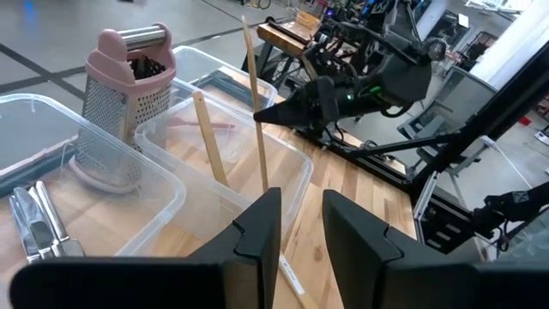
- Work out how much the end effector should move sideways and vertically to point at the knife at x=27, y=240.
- Left 0.34 m / down 0.17 m.
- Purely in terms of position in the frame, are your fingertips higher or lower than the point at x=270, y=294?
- Higher.
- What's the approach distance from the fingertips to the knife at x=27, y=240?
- Approx. 0.20 m.
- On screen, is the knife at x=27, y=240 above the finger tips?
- No.
